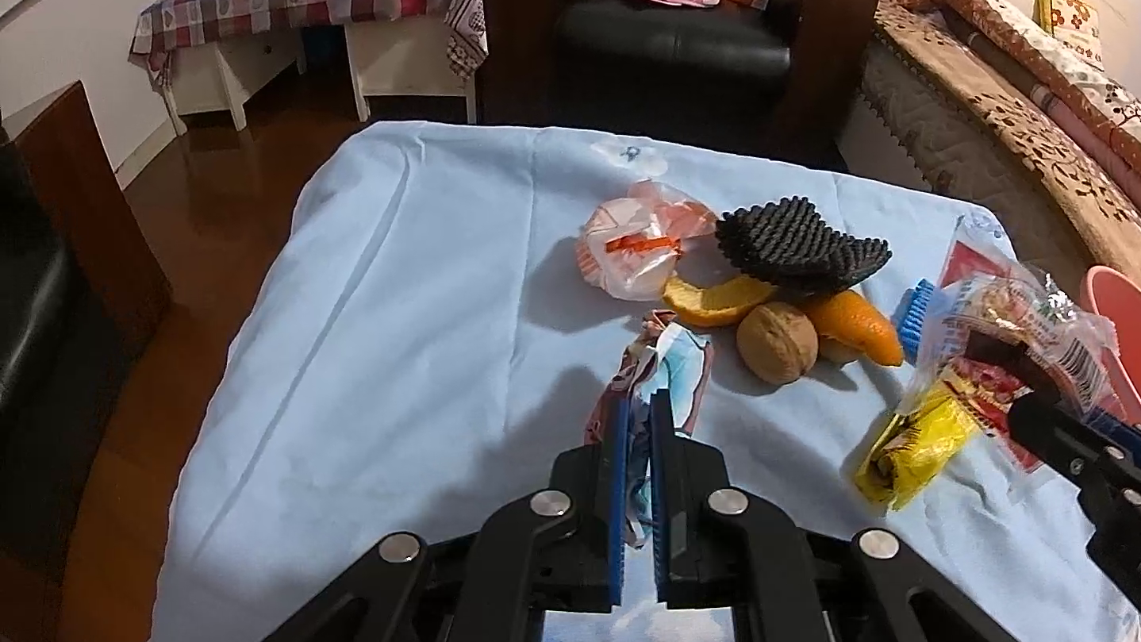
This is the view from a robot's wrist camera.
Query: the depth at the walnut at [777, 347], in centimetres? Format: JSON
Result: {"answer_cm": 20.8}
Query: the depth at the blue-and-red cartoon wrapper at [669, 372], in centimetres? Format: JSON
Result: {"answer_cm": 14.6}
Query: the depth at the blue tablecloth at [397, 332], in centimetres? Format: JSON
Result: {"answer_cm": 21.4}
